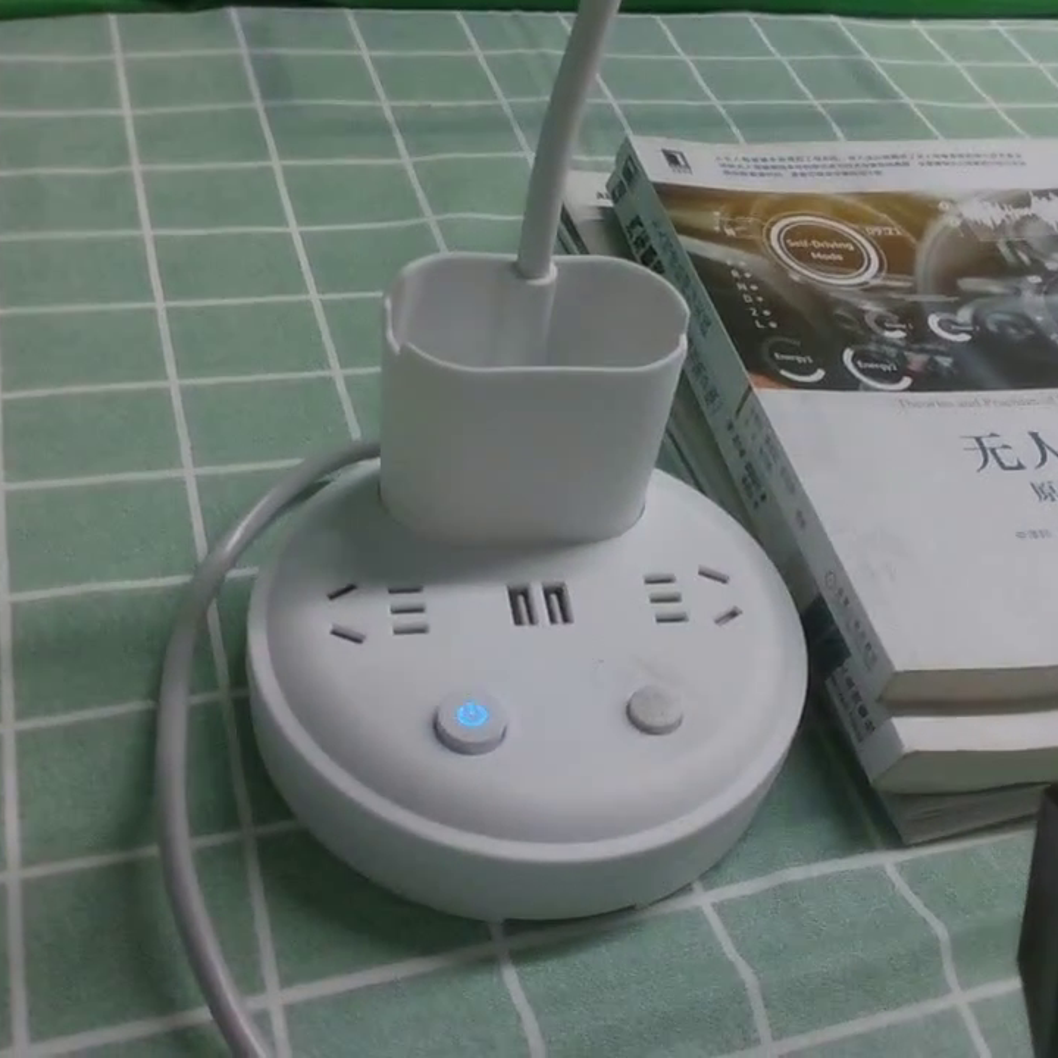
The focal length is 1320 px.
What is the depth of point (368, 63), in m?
0.557
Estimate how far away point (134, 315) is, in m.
0.424
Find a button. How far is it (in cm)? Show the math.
Location: (468, 722)
Endpoints: (435, 729), (505, 721)
Size in pixels = √((505 - 435)² + (729 - 721)²) = 70 px
Real size ≈ 1.5 cm
Depth = focal length · real size / size in pixels = 1320 · 1.5 / 70 = 28.3 cm
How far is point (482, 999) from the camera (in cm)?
28.2
